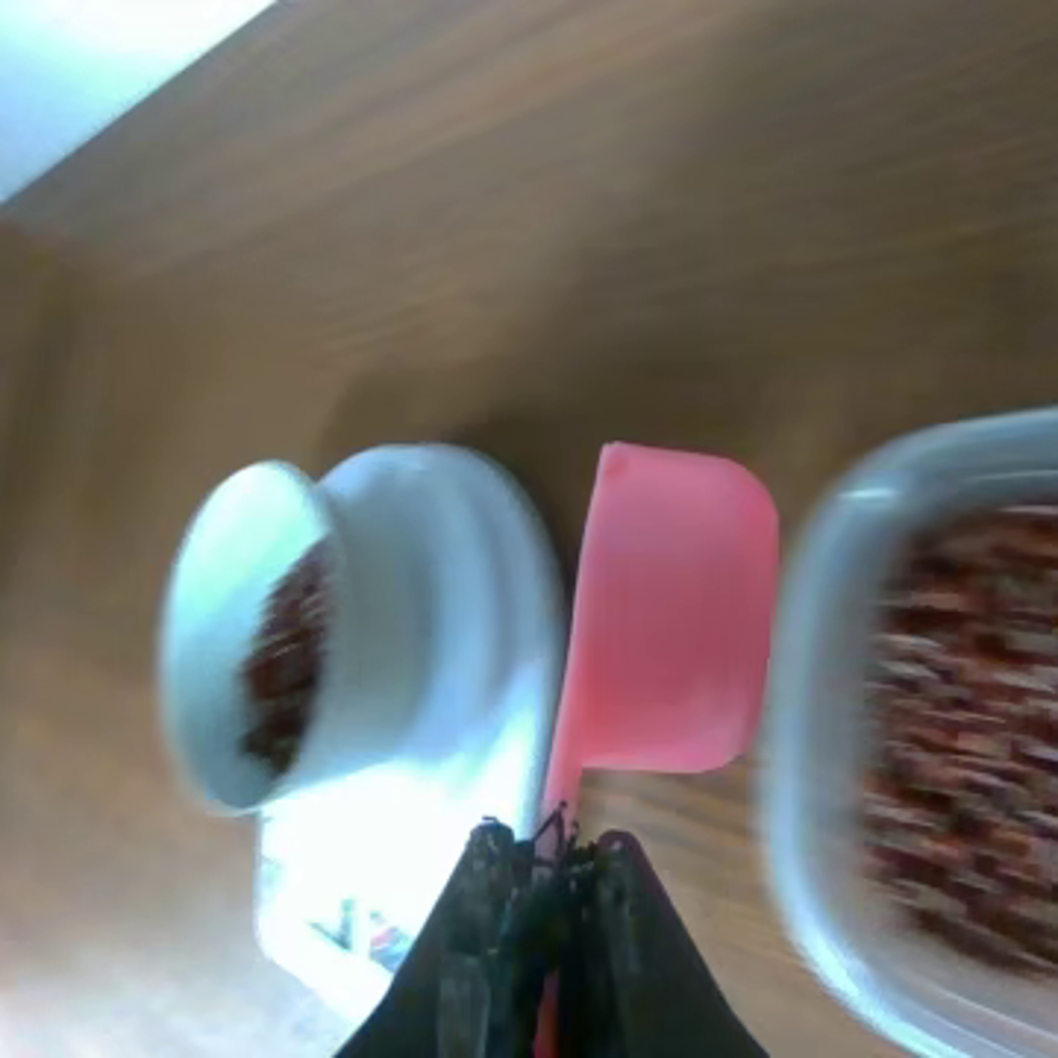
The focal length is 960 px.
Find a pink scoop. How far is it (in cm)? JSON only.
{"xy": [677, 577], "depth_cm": 12.1}
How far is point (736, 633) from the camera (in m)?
0.121
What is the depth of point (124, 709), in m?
0.599
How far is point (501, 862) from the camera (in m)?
0.081
